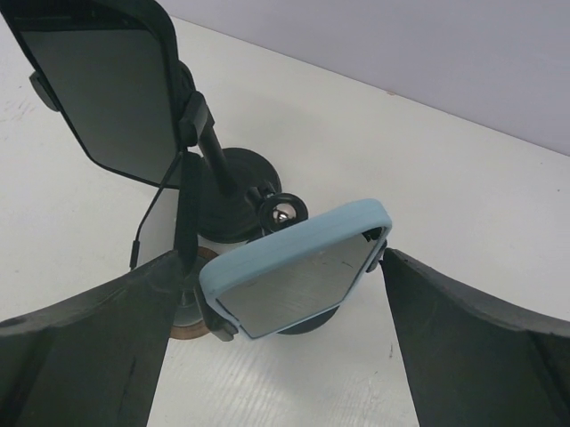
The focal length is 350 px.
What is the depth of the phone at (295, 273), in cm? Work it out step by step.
True size ≈ 7.3 cm
Edges: (213, 309), (386, 235)
Apparent size = √((386 - 213)² + (309 - 235)²) = 188 px
Distance = focal length · true size / apparent size = 350 · 7.3 / 188 = 13.6 cm
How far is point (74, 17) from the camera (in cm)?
13.7
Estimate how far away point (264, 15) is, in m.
0.436
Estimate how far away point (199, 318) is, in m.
0.333
